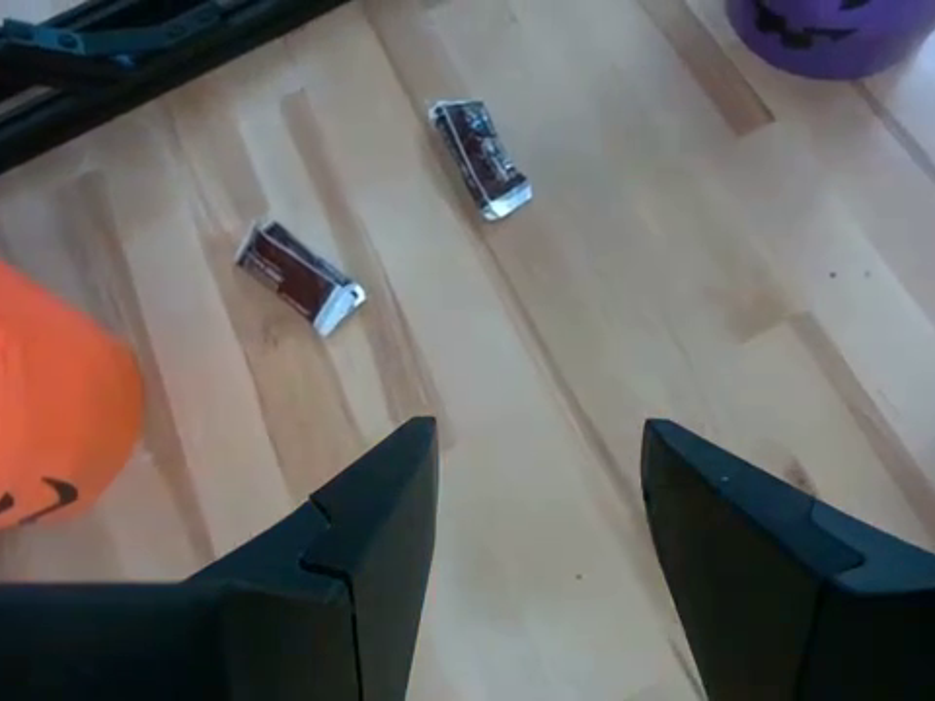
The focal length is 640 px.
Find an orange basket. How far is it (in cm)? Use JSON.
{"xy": [24, 450], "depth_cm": 24.7}
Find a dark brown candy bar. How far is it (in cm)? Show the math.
Position in the image: (495, 184)
Edges: (449, 102), (513, 212)
Apparent size = √((513 − 449)² + (212 − 102)²) = 127 px
Physical size ≈ 7.1 cm
Depth = focal length × physical size ÷ apparent size = 640 × 7.1 ÷ 127 = 35.8 cm
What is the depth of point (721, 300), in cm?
30.7
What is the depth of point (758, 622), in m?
0.070
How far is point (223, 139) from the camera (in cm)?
37.6
